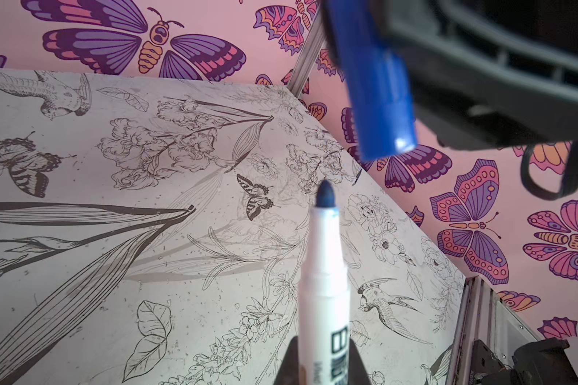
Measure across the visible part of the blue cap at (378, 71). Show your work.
Actual span ~ 1.3 cm
Opposite edges: (345, 81), (404, 65)
Span in the image = sqrt((404 - 345)**2 + (81 - 65)**2) = 61 px
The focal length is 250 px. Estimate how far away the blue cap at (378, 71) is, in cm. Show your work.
Distance from the camera = focal length * actual span / span in the image = 250 * 1.3 / 61 = 5.3 cm
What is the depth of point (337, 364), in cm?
6.3
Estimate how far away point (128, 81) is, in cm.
41.7
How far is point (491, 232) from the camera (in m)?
0.60
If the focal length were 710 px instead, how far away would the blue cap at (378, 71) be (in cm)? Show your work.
Distance from the camera = focal length * actual span / span in the image = 710 * 1.3 / 61 = 15.1 cm
